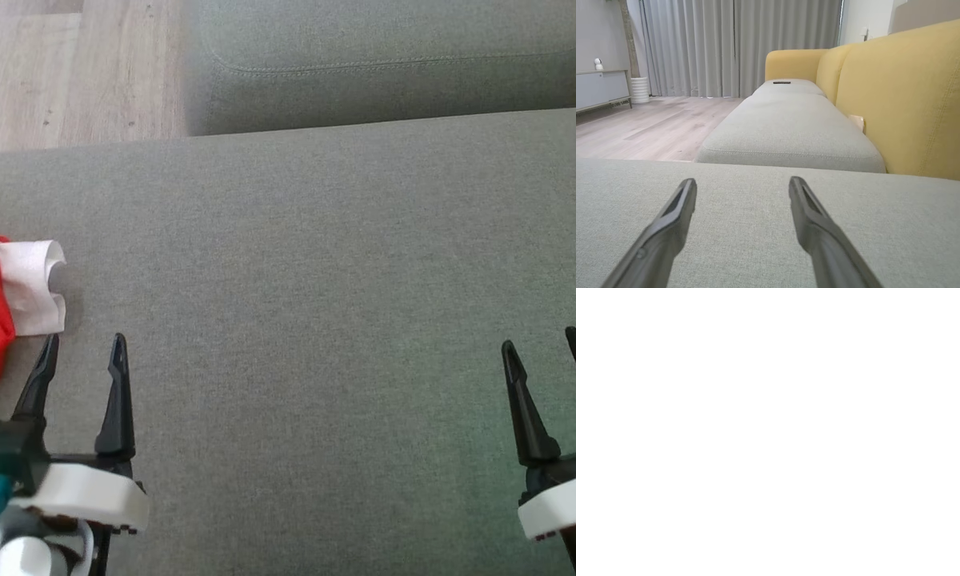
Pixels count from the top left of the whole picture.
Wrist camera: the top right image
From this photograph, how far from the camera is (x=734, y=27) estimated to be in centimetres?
360.9

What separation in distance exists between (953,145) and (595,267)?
696mm

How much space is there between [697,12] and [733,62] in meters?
0.903

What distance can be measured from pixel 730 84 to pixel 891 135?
136.36 inches

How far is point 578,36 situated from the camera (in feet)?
8.120

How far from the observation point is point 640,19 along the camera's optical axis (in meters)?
3.561

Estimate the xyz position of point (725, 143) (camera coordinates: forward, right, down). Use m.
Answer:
(0.692, -0.131, -0.002)

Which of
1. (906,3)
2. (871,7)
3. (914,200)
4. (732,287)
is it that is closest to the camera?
(732,287)

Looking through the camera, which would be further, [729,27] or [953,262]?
[729,27]

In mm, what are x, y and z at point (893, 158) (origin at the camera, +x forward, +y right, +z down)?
(686, 350, 43)

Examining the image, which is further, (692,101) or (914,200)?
(692,101)

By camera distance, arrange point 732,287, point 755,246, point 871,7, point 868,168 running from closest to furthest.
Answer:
point 732,287, point 755,246, point 868,168, point 871,7

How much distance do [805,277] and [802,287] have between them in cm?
1.1

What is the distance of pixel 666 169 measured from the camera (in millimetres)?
439

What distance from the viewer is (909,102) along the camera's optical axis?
64.6 cm

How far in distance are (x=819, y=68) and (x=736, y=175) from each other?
2450mm

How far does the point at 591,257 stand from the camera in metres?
0.215

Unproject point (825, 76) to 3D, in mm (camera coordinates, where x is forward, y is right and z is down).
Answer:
(2100, 483, -574)

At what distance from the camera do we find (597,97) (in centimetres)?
233.8

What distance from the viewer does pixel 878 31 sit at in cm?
191.8

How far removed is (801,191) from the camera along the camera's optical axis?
0.310 feet

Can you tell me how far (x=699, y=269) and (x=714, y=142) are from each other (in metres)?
0.517

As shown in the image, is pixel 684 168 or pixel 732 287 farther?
pixel 684 168
